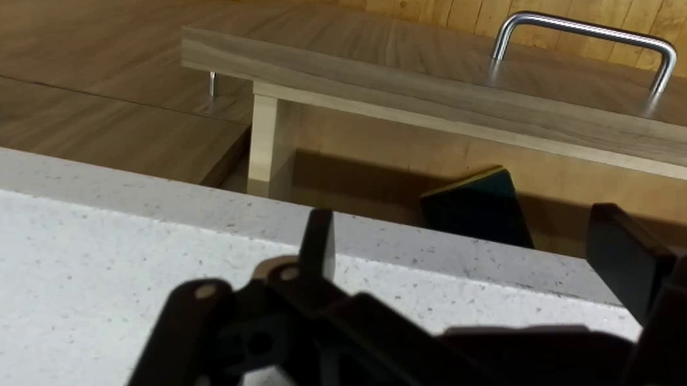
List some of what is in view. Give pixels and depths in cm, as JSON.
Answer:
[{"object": "open wooden drawer", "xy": [407, 66], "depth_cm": 22.8}]

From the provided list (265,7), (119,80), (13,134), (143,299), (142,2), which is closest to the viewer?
(143,299)

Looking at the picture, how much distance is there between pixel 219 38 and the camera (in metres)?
0.23

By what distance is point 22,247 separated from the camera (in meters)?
0.24

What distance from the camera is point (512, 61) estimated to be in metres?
0.28

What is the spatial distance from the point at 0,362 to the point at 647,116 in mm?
367

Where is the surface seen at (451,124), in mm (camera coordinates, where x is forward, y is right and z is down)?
(232, 54, -34)

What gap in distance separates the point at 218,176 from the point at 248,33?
136mm

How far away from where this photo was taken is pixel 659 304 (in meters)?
0.09

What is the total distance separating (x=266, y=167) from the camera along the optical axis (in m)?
0.27

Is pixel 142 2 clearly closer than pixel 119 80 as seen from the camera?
No

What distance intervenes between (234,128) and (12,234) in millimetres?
190

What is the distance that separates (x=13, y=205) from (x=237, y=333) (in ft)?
0.58

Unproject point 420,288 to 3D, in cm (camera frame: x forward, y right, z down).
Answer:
(22.3, 3.6, 4.5)

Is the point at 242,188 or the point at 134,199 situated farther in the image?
the point at 242,188

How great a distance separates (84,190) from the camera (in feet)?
0.77

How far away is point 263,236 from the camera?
0.22m

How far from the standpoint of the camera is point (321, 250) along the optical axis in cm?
12.6
